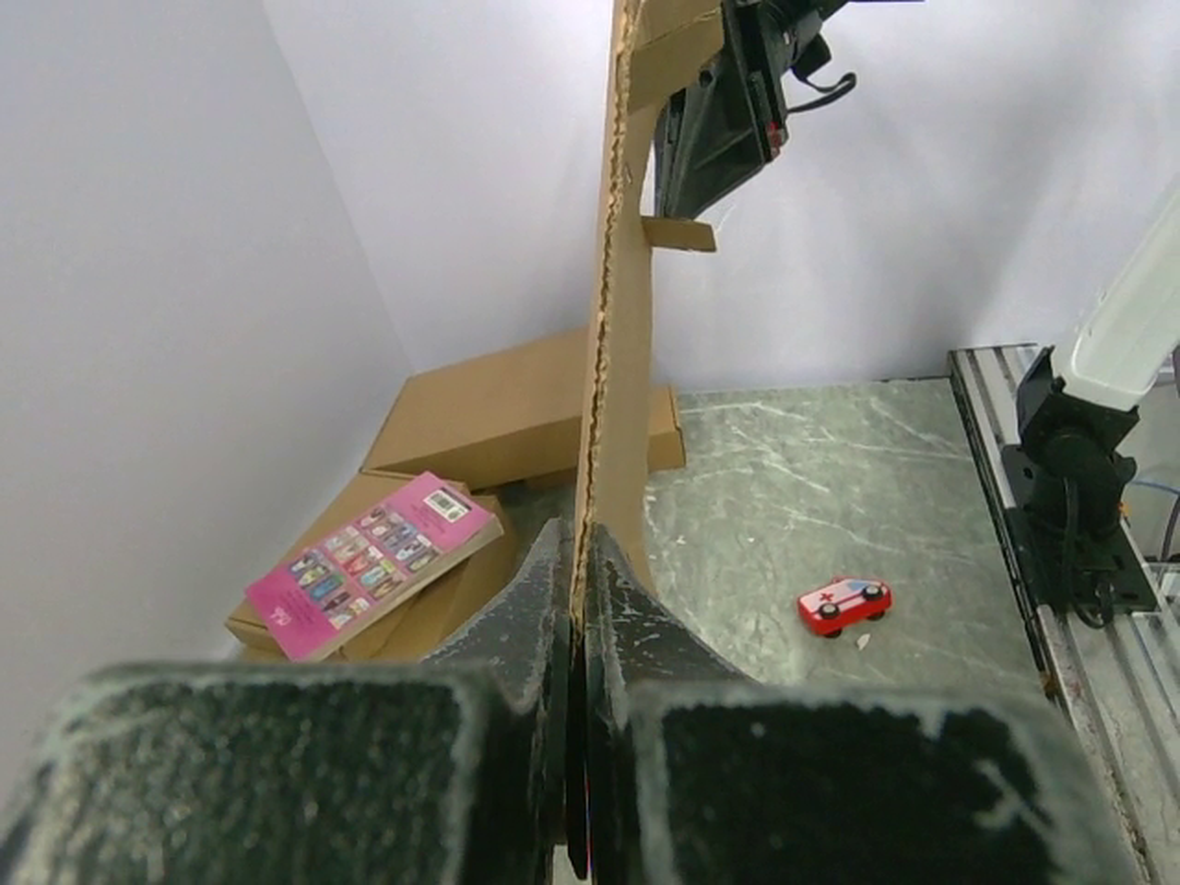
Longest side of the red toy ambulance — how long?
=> Maybe 7.1 cm.
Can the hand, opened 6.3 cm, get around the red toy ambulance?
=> yes
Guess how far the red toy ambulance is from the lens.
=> About 58.4 cm.
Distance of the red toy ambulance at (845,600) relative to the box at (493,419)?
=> Looks like 37.5 cm.
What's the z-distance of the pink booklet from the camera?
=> Approximately 60.0 cm.
